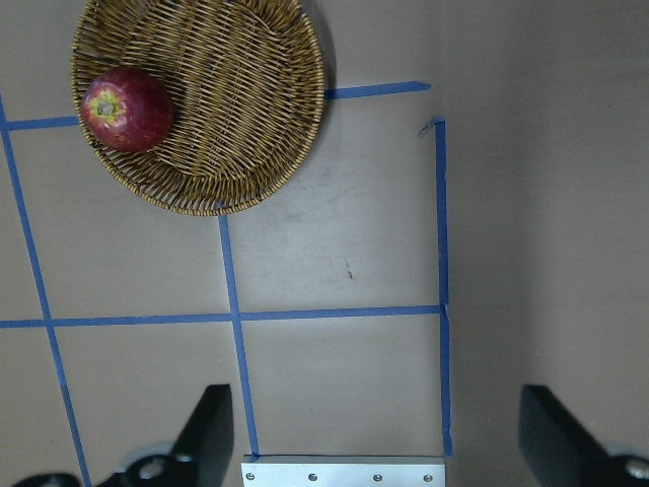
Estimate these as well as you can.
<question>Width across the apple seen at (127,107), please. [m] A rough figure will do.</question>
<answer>0.08 m</answer>
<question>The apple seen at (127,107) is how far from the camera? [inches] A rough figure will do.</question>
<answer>17 in</answer>
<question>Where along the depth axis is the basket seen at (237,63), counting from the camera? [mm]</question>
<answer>471 mm</answer>
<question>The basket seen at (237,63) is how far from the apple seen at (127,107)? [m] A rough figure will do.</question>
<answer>0.12 m</answer>
